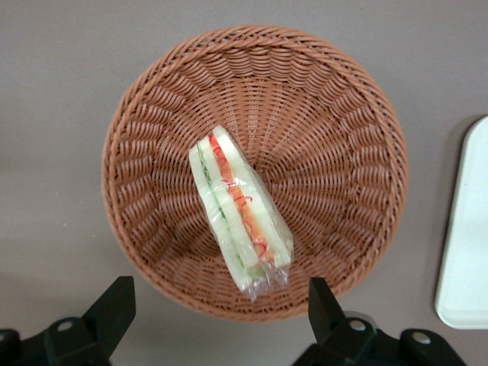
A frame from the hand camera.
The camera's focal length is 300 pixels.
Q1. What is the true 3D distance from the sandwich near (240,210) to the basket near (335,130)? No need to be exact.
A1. 0.14 m

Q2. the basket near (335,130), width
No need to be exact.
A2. 0.29 m

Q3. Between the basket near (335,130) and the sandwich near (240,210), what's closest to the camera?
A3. the sandwich

